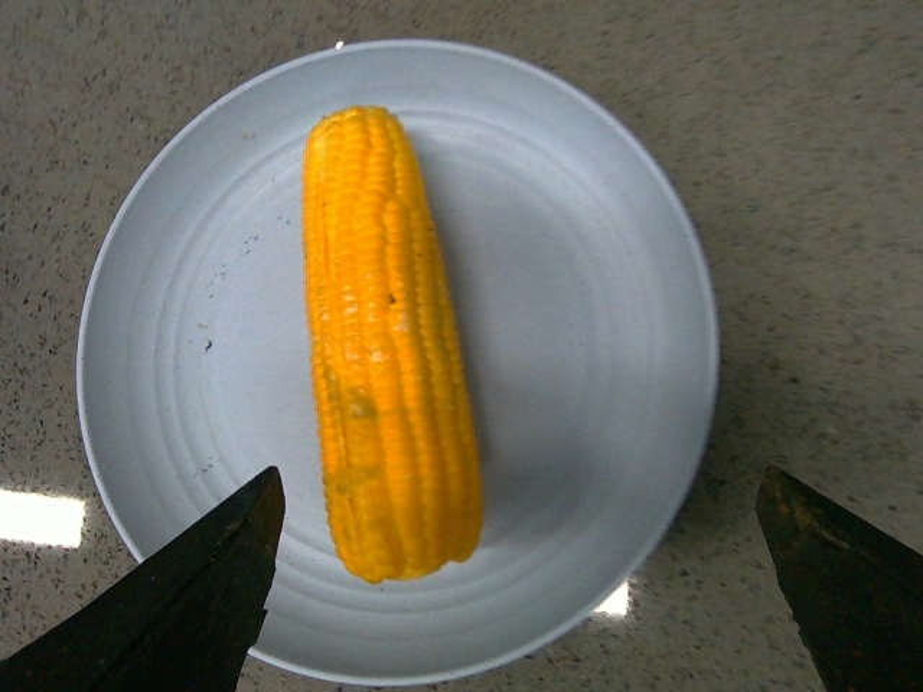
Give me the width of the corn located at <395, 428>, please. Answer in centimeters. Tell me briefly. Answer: Roughly 4.5 cm.
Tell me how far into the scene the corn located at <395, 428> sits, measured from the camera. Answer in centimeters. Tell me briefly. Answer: About 16.7 cm.
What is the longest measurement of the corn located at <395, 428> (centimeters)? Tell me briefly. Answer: 15.0 cm, roughly.
